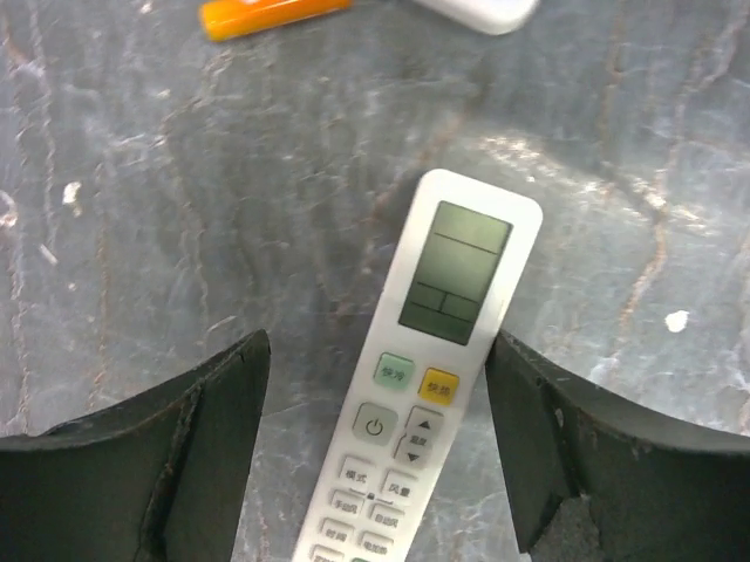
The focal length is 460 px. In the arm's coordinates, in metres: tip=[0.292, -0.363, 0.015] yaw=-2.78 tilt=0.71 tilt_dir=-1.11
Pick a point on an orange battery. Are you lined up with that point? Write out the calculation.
Orange battery: at (225, 18)
Going straight down, the gripper lands at: (375, 342)
Offset right in the picture: about -0.040 m
Offset up in the picture: about 0.097 m
Picture right, in the arm's axes = (cos(yaw), sin(yaw)) = (cos(-2.78), sin(-2.78)) = (-0.935, -0.354)
Picture up, in the arm's axes = (-sin(yaw), cos(yaw)) = (0.354, -0.935)
Move = offset right * picture right + offset up * picture up = -0.040 * (-0.935, -0.354) + 0.097 * (0.354, -0.935) = (0.072, -0.077) m
Target = tip + move = (0.292, -0.363) + (0.072, -0.077) = (0.364, -0.440) m
Distance to move = sqrt(0.072^2 + (-0.077)^2) = 0.105 m
Lined up (within 0.02 m)? 0.105 >= 0.02, so no
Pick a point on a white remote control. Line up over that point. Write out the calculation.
White remote control: at (470, 231)
Going straight down, the gripper lands at: (375, 342)
Offset right in the picture: about 0.029 m
Offset up in the picture: about 0.037 m
Picture right, in the arm's axes = (cos(yaw), sin(yaw)) = (cos(-2.78), sin(-2.78)) = (-0.935, -0.354)
Picture up, in the arm's axes = (-sin(yaw), cos(yaw)) = (0.354, -0.935)
Move = offset right * picture right + offset up * picture up = 0.029 * (-0.935, -0.354) + 0.037 * (0.354, -0.935) = (-0.014, -0.045) m
Target = tip + move = (0.292, -0.363) + (-0.014, -0.045) = (0.278, -0.408) m
Distance to move = sqrt((-0.014)^2 + (-0.045)^2) = 0.047 m
Lined up already (within 0.02 m)? 0.047 >= 0.02, so no
